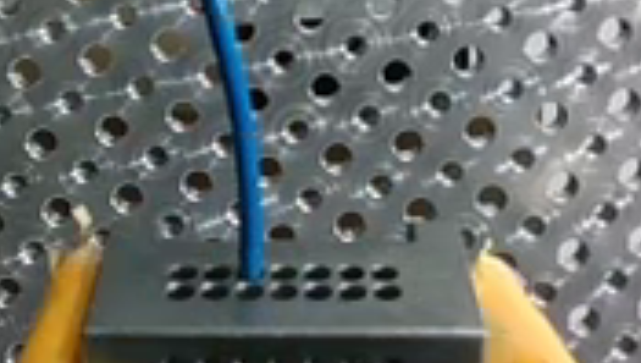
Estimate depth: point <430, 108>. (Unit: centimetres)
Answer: 31 cm.
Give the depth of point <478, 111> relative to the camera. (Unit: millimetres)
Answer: Around 306 mm.
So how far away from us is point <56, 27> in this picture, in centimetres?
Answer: 30 cm.
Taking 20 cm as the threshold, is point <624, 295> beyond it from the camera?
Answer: Yes.
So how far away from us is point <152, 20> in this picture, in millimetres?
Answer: 295 mm or so.
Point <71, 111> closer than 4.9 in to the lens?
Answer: No.
